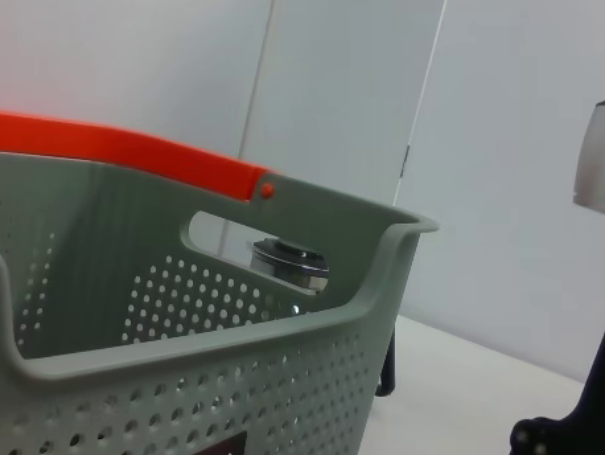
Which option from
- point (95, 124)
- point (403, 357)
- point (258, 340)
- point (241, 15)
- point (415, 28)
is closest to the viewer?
point (258, 340)

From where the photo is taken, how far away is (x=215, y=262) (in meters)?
0.512

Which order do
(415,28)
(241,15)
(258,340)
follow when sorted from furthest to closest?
(415,28)
(241,15)
(258,340)

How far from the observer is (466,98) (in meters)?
0.986

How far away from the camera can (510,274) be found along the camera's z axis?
0.949 metres

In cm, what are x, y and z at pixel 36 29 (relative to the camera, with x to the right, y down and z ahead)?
(-16.6, -12.3, 49.3)

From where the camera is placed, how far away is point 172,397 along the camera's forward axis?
262 millimetres

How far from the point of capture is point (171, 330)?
0.524 m

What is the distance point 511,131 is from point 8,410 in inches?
32.58

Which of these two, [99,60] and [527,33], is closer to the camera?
[99,60]

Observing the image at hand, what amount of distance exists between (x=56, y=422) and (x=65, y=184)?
31.2 centimetres

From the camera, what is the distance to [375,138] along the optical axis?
93.7 cm

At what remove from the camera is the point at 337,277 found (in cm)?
45.7

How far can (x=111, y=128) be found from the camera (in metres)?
0.528

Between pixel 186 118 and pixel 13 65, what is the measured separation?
0.173 metres

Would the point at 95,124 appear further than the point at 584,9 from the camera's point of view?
No

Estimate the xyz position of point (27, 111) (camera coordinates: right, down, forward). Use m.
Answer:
(-0.175, -0.074, 0.503)

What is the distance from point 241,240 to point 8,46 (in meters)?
0.310

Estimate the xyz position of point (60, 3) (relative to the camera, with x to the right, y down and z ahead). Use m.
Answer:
(-0.154, -0.143, 0.503)

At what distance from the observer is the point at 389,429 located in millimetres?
640

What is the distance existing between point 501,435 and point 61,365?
21.21 inches

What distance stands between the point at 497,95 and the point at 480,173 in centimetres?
9.4
